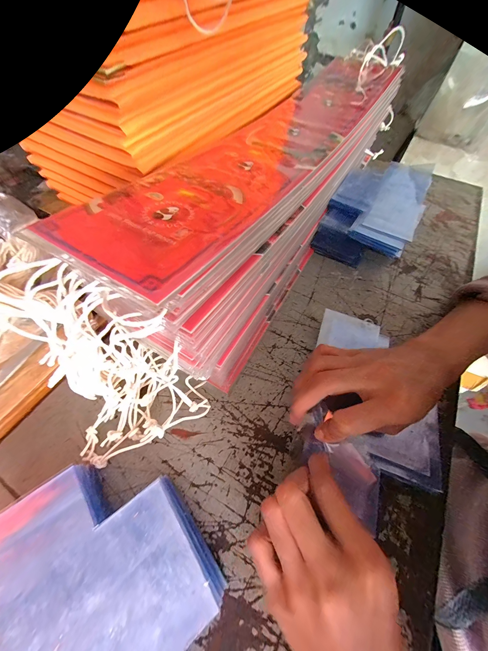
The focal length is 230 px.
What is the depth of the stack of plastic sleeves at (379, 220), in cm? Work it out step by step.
Opposite edges: (314, 251), (431, 167)
True span ~ 21.1 cm
Apparent span = sqrt((431 - 314)**2 + (251 - 167)**2) = 144 px
Distance from the camera = focal length * true span / apparent span = 230 * 21.1 / 144 = 33.7 cm
